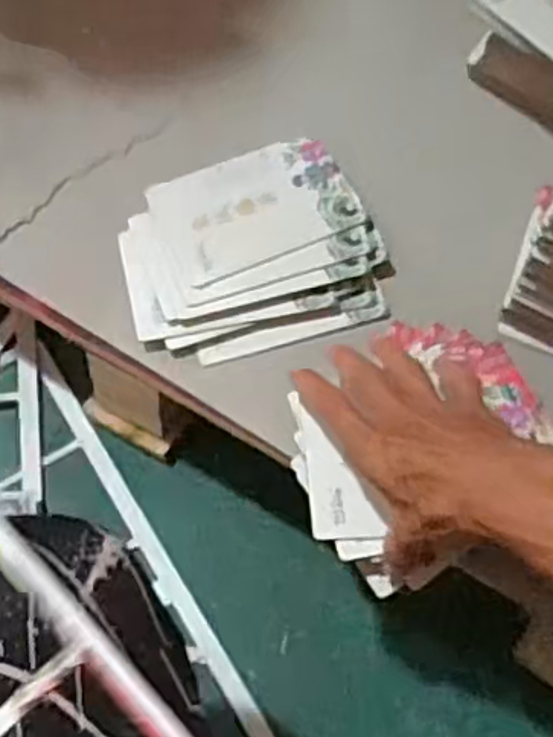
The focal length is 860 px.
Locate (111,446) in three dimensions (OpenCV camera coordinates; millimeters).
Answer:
(-134, 64, 697)

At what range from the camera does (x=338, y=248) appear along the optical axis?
0.590 m

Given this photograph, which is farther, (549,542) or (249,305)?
(249,305)

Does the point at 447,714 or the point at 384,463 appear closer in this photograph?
the point at 384,463

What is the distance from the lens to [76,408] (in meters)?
0.707

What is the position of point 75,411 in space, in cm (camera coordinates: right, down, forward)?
(-16.6, 3.6, 70.5)

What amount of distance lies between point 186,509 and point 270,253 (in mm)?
230

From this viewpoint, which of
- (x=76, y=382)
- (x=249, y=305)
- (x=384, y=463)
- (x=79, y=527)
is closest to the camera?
(x=79, y=527)

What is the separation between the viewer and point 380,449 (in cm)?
44.4

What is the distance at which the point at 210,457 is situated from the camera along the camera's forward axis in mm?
708

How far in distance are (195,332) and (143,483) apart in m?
0.175

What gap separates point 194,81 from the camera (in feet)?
2.414

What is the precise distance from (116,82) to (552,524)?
1.706 feet

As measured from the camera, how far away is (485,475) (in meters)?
0.396

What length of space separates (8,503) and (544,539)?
0.418 m

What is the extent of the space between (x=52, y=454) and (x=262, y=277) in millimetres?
241

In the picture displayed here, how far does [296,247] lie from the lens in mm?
587

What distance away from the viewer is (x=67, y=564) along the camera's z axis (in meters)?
0.342

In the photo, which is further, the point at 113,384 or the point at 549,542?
the point at 113,384

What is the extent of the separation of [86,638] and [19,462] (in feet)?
1.452

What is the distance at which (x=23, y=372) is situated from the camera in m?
0.709

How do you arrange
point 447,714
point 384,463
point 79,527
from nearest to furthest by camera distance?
point 79,527, point 384,463, point 447,714

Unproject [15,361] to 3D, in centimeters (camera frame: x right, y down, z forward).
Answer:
(-21.8, -0.6, 71.1)
